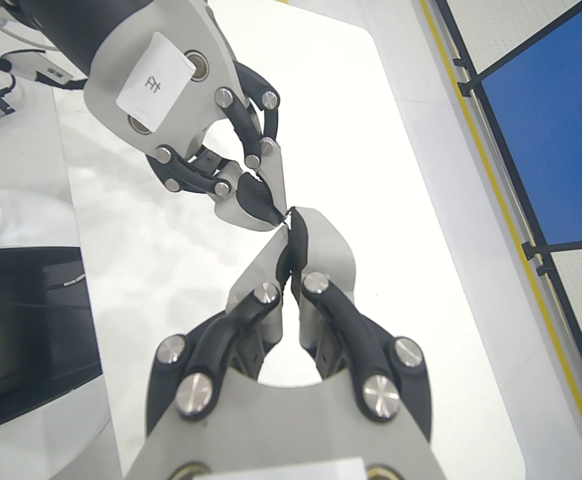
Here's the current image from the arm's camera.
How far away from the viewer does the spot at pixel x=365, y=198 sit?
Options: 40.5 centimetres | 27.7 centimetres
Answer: 40.5 centimetres
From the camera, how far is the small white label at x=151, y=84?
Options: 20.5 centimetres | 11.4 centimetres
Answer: 11.4 centimetres
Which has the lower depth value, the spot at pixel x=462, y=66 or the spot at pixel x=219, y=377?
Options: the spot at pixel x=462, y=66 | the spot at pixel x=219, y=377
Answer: the spot at pixel x=219, y=377
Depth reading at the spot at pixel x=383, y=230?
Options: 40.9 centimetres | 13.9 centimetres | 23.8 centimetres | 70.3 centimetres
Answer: 40.9 centimetres
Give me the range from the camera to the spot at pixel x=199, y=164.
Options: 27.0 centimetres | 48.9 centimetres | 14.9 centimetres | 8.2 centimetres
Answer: 14.9 centimetres
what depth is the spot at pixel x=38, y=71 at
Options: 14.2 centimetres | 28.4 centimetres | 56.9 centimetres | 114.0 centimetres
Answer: 14.2 centimetres
